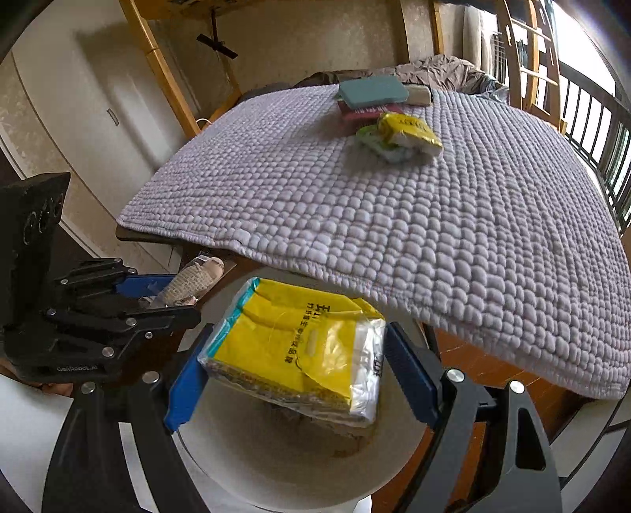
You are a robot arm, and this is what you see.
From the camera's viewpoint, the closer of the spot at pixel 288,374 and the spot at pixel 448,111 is the spot at pixel 288,374.
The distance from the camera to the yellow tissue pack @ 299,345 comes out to ninety-six millimetres.
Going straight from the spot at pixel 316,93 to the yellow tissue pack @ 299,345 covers four hundred seventy-six millimetres.
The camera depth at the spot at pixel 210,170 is two hundred ninety-seven millimetres.
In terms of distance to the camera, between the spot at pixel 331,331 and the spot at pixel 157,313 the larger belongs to the spot at pixel 157,313.
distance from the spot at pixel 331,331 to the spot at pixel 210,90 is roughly two thousand five hundred thirteen millimetres
